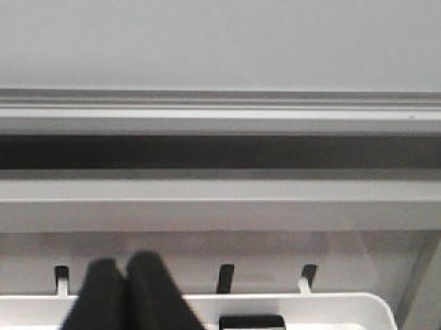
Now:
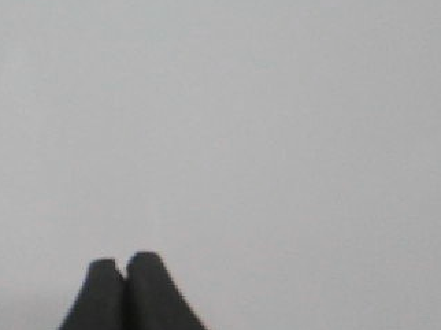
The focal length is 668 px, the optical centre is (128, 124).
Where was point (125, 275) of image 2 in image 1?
on the gripper
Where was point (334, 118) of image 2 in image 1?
out of view
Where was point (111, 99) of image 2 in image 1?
out of view
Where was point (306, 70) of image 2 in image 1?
out of view
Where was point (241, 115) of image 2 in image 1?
out of view
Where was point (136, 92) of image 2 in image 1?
out of view
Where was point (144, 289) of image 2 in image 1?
on the gripper
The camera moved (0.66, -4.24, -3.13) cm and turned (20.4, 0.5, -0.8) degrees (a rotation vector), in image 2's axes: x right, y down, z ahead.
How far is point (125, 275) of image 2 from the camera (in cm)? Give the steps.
Match in image 1: it moves with the camera, so can't triangulate
Depth by eye ≈ 10.4 cm
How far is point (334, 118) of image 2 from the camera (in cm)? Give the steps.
Match in image 1: out of view, so can't triangulate
Depth by eye ≈ 32.7 cm
